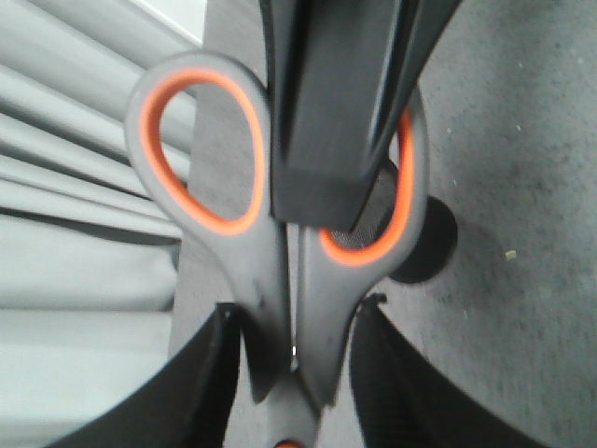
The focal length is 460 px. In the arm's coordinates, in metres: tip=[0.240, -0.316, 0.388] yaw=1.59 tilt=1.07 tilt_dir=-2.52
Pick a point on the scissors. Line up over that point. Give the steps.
Scissors: pixel (295, 375)
Going straight down, the gripper lands at: (297, 336)
Error right in the image ≈ -0.005 m
Error up in the image ≈ -0.009 m
Image right, in the arm's axes = (cos(yaw), sin(yaw)) = (cos(1.59), sin(1.59)) = (-0.019, 1.000)
Image up, in the arm's axes = (-sin(yaw), cos(yaw)) = (-1.000, -0.019)
Move = error right × image right + error up × image up = -0.005 × (-0.019, 1.000) + (-0.009) × (-1.000, -0.019) = (0.009, -0.005) m
Goal = tip + move = (0.240, -0.316) + (0.009, -0.005) = (0.249, -0.321) m
Length of the move = √(0.009² + (-0.005)²) = 0.010 m
Lined up before the move (within 0.02 m)? 0.010 < 0.02, so yes
